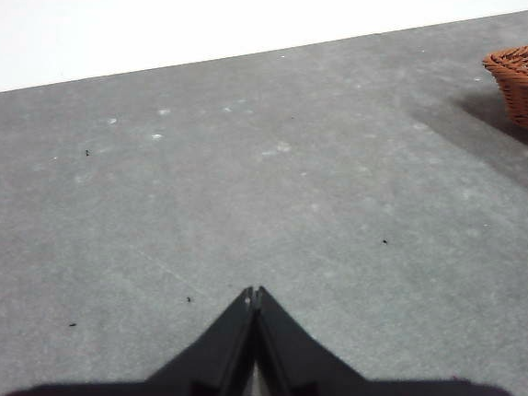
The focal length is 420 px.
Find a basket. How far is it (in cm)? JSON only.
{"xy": [516, 67], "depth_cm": 39.5}
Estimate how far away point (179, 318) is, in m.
0.26
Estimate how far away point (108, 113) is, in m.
0.54
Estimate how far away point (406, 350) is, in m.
0.23
